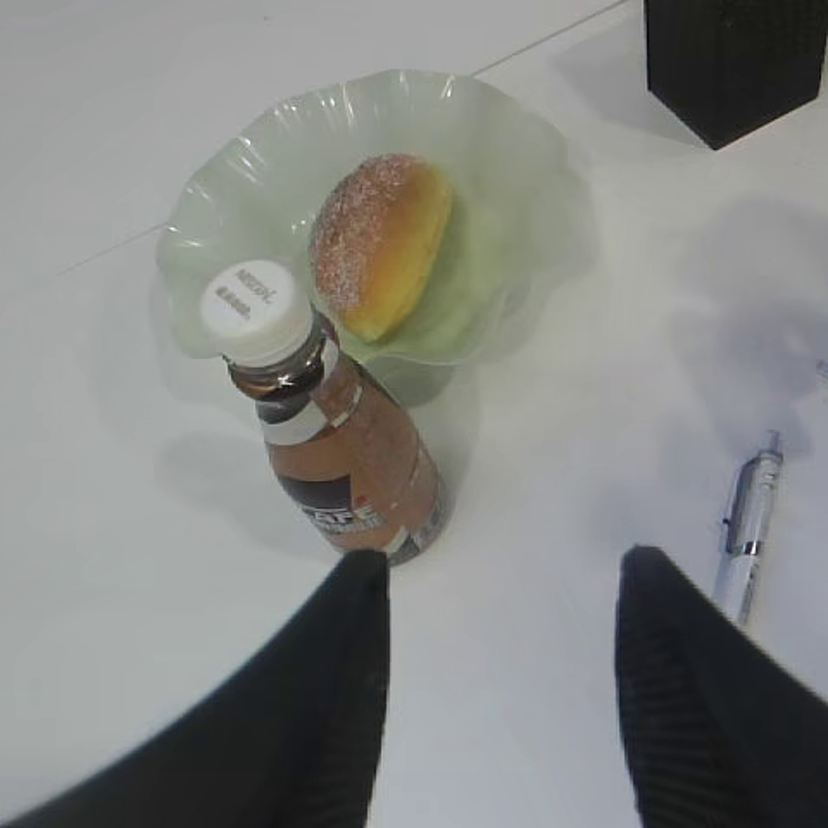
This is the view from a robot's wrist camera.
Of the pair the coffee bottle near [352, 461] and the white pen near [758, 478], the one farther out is the white pen.
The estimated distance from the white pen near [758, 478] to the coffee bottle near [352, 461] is 17.4 centimeters.
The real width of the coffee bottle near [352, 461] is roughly 4.6 centimeters.
